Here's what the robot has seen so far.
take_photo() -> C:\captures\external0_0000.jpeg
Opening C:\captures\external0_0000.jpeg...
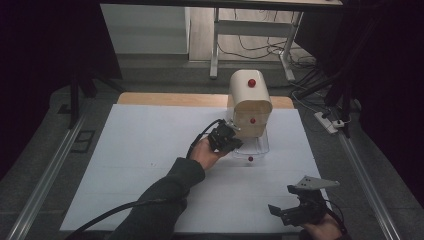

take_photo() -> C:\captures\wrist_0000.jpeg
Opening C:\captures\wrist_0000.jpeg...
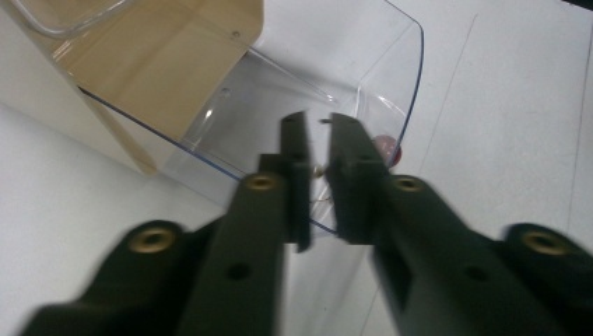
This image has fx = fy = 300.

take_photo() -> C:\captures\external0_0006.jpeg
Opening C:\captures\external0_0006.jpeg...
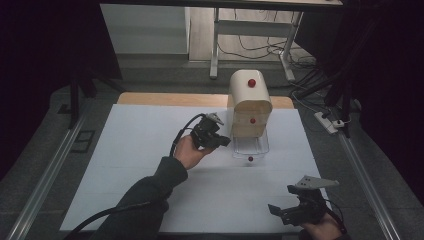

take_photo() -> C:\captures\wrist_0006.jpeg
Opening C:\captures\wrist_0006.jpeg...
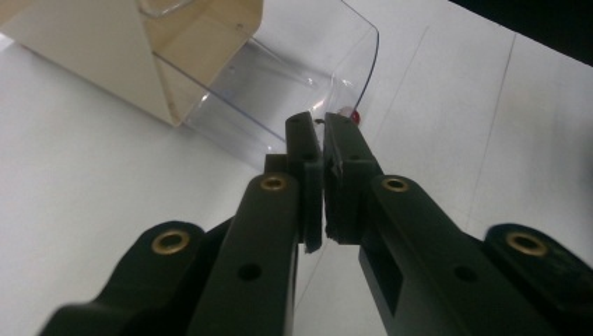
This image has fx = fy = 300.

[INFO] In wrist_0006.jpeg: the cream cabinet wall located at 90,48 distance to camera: 6.6 in
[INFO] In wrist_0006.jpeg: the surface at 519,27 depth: 13.9 in
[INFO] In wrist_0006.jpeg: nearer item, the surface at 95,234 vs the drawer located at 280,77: The surface at 95,234
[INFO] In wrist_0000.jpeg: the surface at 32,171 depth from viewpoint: 6.7 in
